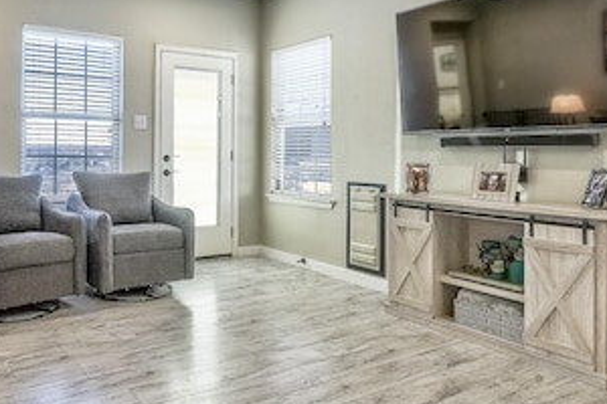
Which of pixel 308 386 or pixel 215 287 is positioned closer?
pixel 308 386

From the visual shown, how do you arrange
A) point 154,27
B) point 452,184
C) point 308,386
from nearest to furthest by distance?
point 308,386
point 452,184
point 154,27

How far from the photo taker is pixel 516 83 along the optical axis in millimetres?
3364

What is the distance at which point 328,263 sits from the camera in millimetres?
4988

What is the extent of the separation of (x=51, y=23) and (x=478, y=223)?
3.73 metres

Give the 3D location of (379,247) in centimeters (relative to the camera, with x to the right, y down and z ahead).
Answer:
(57, 34, 454)

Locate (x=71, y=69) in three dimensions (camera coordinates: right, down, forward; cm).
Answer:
(-209, -119, 442)

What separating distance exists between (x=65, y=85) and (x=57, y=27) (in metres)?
0.52

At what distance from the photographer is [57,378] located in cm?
254

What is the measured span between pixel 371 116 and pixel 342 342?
196cm

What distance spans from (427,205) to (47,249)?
2.53 m

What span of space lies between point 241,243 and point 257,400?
3.30 meters

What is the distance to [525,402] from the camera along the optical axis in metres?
2.70

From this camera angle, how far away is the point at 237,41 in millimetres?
5469

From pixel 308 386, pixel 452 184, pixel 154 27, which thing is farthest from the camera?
pixel 154 27

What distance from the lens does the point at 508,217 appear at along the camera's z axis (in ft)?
10.5

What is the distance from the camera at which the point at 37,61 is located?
4.22 meters

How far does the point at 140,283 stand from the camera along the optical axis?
12.9 ft

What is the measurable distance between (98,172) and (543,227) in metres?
3.38

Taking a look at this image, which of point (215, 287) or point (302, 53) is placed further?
point (302, 53)

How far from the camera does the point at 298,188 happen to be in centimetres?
532

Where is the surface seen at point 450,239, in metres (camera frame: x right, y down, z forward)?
(0.92, 0.22, 3.75)
